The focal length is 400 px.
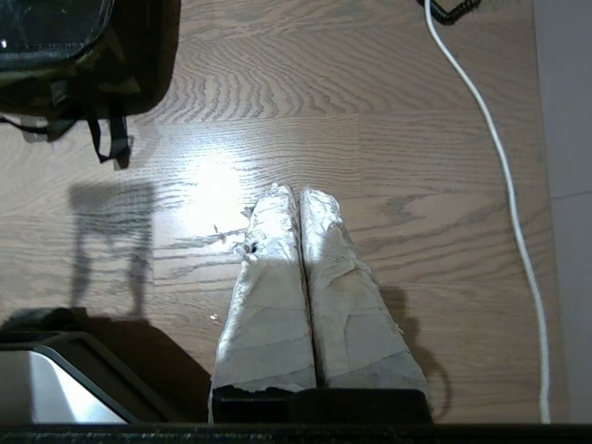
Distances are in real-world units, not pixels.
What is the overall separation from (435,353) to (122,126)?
1.948ft

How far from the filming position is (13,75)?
0.455 m

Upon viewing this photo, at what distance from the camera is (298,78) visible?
63.1 centimetres

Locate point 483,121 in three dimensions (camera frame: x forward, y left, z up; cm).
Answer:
(64.2, -28.6, 15.5)

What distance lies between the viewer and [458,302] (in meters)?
0.625

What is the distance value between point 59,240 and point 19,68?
26.2 centimetres

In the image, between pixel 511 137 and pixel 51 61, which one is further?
pixel 511 137

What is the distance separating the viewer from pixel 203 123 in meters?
0.620

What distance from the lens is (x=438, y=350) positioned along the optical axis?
0.620 meters

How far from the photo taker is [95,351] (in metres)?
0.402

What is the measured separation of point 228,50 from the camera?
62.8cm

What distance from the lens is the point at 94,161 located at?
60.6 cm

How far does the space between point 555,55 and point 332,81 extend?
0.322 m

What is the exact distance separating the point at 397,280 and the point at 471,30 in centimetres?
40.9

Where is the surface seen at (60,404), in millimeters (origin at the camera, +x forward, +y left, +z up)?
(340, 212, -165)

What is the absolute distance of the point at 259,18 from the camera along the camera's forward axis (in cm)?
63.3

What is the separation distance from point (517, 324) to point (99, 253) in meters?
0.649

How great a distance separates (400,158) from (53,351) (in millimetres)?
523

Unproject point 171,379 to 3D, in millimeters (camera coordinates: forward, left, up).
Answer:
(593, 192, -240)

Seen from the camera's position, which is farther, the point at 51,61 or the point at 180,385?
the point at 180,385

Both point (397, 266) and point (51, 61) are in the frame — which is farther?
point (397, 266)
